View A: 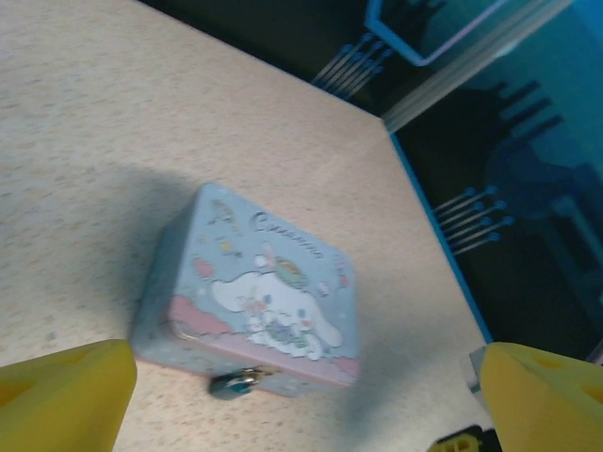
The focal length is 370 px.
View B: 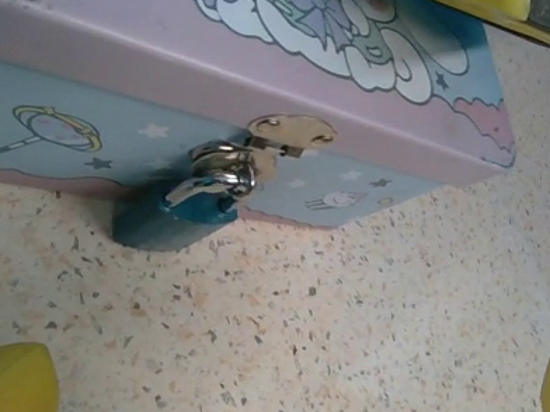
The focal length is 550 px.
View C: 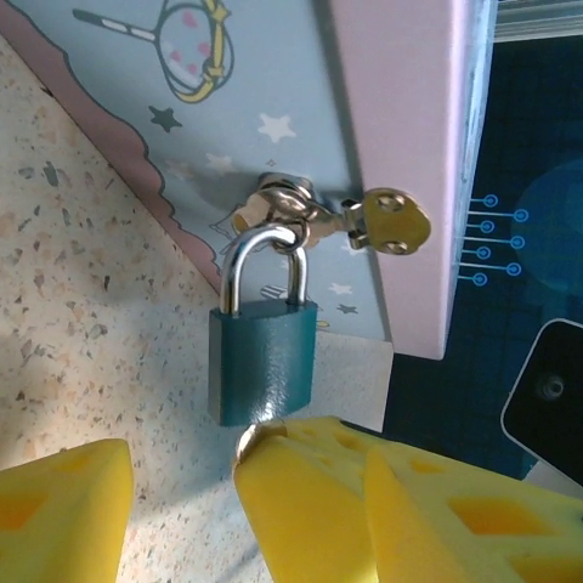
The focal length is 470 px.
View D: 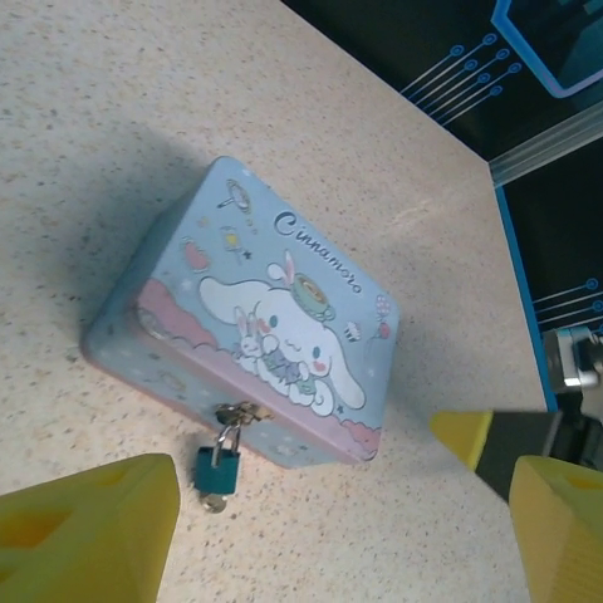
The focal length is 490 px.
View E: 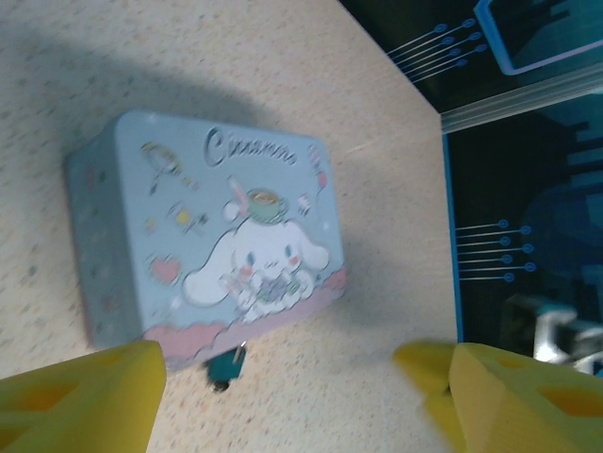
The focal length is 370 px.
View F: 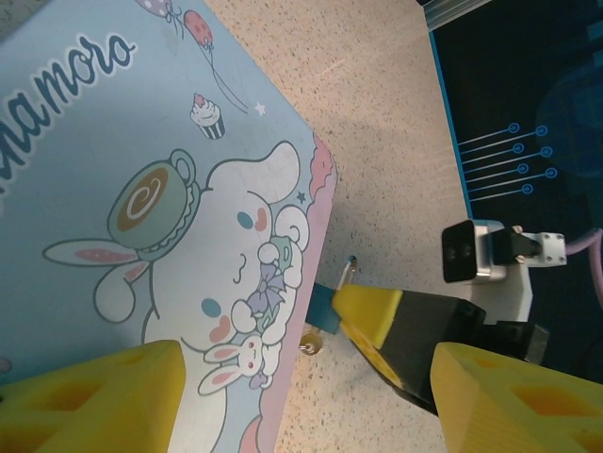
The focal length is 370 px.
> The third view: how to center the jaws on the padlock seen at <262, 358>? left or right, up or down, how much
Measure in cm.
right by 0.3 centimetres, up by 1.6 centimetres
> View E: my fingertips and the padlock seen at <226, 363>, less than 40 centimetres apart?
yes
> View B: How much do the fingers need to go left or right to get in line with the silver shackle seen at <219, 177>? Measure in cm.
left by 1.9 centimetres
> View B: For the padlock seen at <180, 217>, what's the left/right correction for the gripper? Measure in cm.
left by 2.9 centimetres
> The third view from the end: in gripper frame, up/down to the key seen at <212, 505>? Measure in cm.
down by 17.2 centimetres
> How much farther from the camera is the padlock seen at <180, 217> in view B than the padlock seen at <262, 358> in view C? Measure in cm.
3.9 centimetres
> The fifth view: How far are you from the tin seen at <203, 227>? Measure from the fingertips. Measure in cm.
12.2 centimetres
